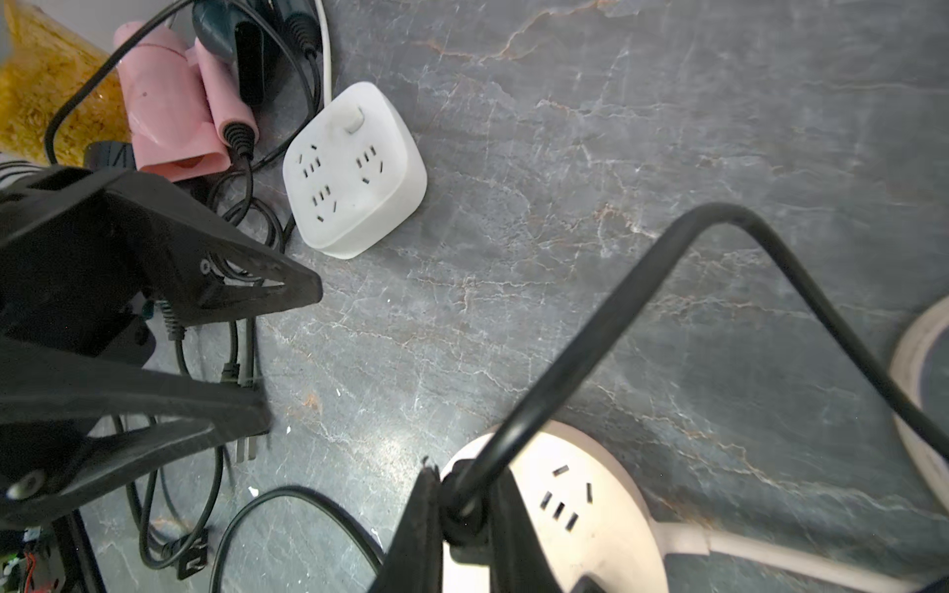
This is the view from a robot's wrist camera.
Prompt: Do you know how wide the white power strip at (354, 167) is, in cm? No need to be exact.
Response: The estimated width of the white power strip at (354, 167) is 10 cm.

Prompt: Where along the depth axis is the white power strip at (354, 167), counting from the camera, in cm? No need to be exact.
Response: Relative to the camera, the white power strip at (354, 167) sits at a depth of 22 cm.

